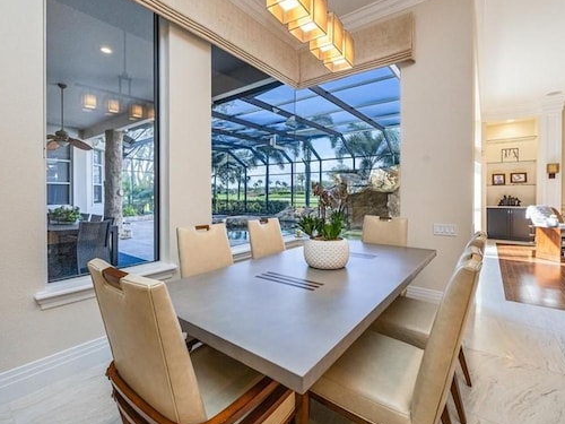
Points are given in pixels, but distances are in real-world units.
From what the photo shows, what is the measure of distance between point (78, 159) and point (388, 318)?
2395mm

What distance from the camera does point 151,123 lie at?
2.61 m

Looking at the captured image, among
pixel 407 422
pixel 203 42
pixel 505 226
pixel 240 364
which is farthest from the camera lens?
pixel 505 226

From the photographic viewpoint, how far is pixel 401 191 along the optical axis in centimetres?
332

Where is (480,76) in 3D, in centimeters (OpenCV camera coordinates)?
(361, -248, 532)

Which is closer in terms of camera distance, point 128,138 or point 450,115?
point 128,138

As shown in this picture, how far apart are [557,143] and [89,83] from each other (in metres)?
8.64

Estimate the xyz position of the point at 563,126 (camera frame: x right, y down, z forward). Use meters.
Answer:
(6.24, -1.92, 6.54)

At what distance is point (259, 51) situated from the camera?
3.26 meters

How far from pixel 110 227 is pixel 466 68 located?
3.62 metres

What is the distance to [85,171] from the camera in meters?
2.19

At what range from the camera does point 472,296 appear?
97 centimetres

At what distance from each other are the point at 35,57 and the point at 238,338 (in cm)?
212

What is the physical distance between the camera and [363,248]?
2.50 meters

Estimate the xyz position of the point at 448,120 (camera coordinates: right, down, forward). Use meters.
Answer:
(1.70, -0.94, 3.01)

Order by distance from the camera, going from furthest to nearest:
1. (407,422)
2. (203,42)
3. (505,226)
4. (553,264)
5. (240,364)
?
(505,226)
(553,264)
(203,42)
(240,364)
(407,422)

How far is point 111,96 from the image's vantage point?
2367 mm

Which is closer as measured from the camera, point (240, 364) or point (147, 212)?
point (240, 364)

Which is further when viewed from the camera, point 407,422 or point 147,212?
point 147,212

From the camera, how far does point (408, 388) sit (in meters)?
1.17

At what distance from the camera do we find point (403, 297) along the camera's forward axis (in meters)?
2.17

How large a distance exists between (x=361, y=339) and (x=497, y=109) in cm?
824

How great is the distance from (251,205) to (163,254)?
5.19ft
